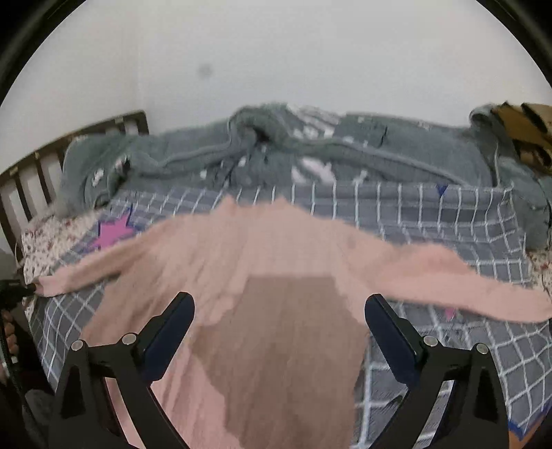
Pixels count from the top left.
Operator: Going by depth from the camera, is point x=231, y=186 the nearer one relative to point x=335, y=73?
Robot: yes
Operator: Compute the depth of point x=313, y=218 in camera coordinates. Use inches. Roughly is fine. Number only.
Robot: 14
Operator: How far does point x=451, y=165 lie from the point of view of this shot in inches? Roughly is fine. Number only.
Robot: 13
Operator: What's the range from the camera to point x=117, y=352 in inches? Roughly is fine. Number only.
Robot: 2
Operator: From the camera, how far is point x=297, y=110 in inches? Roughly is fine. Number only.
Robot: 21
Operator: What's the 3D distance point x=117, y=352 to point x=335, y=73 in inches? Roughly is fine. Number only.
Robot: 34
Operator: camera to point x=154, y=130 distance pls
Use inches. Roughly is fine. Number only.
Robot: 38
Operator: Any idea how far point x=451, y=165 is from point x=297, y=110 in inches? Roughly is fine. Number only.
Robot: 17
